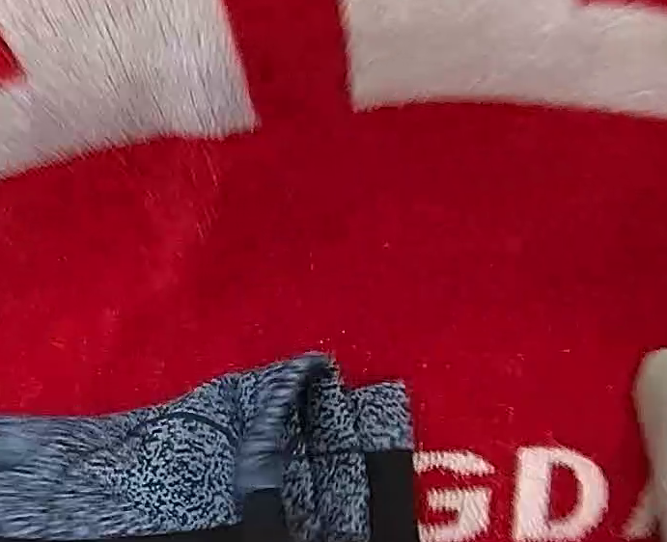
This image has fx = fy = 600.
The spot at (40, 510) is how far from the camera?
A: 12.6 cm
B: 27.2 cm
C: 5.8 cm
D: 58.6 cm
A
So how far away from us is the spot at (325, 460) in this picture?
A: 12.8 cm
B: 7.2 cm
A
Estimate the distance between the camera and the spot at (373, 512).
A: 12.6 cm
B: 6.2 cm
A
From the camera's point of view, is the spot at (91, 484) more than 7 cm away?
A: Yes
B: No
A
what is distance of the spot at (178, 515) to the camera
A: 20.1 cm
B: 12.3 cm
B
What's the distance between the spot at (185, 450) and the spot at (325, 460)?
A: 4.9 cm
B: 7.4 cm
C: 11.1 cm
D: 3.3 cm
D
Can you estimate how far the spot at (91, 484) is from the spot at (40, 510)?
1.6 cm
